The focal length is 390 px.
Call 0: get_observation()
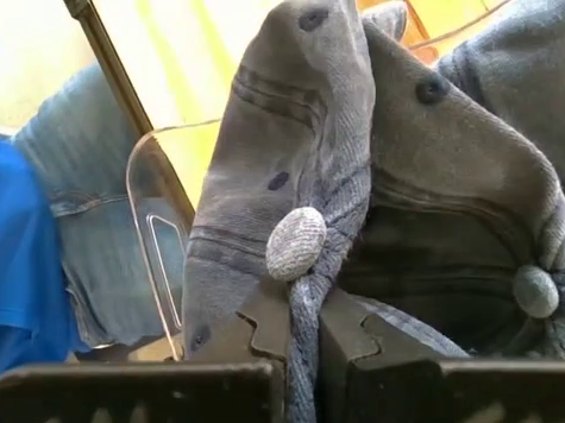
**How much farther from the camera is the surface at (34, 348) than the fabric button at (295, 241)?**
46.2 cm

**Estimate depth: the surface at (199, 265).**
13.0 cm

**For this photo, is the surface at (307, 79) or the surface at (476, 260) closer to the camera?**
the surface at (307, 79)

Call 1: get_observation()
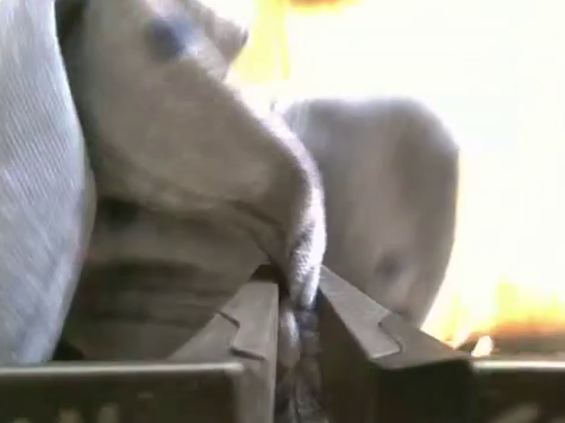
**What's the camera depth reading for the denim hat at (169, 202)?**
12.0 cm

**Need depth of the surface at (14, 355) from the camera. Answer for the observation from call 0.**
53.7 cm

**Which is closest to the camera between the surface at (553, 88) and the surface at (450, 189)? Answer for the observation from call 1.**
the surface at (450, 189)

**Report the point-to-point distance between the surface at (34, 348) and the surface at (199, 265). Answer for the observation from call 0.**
57.8 cm

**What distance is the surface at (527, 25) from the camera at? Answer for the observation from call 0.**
14.9 cm

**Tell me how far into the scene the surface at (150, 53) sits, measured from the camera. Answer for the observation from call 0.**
33.8 cm

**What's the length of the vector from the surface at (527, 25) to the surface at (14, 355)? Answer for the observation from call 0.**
68.2 cm

